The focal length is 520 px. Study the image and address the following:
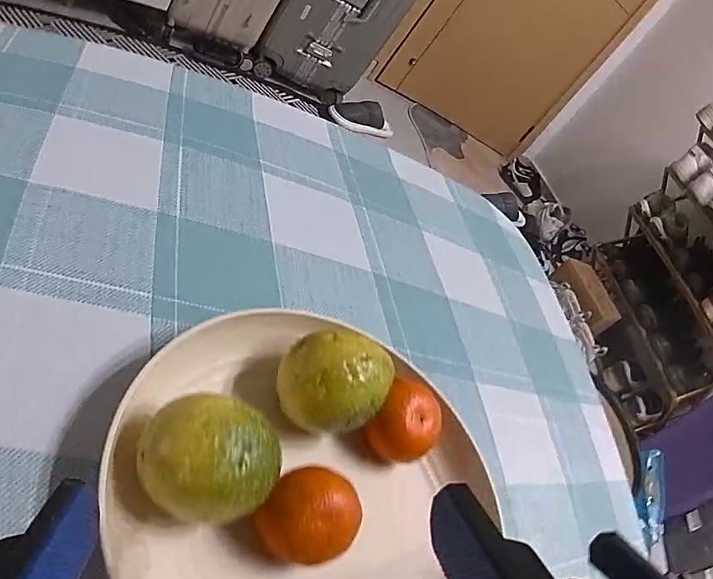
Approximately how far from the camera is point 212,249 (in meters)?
0.281

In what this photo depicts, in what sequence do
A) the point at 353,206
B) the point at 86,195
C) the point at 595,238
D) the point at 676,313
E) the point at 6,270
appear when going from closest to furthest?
the point at 6,270
the point at 86,195
the point at 353,206
the point at 676,313
the point at 595,238

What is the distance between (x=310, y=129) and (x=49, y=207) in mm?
261

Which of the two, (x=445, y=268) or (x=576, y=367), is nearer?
(x=445, y=268)

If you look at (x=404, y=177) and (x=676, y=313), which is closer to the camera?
(x=404, y=177)

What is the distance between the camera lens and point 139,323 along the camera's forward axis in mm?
222

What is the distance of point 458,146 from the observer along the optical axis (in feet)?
7.235

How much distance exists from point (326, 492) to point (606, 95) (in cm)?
261.5

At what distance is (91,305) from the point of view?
212 mm

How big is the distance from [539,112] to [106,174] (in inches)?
98.82

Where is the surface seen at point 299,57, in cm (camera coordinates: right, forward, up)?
(-15.2, 150.1, 73.1)

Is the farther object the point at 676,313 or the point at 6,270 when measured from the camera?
the point at 676,313

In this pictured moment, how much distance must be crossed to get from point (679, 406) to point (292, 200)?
1.569 meters

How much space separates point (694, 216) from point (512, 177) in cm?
87.9

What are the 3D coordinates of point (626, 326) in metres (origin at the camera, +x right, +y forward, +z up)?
(0.945, 1.614, -0.099)

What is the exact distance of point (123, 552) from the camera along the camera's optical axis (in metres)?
0.144

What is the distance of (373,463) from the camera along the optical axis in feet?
0.807

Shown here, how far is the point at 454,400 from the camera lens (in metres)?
0.324

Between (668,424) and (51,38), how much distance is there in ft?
5.806

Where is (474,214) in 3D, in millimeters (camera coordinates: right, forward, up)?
(126, 536, 80)

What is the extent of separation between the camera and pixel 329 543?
174 mm

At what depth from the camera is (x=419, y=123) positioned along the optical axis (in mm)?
2106

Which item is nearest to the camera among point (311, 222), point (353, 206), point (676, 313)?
point (311, 222)
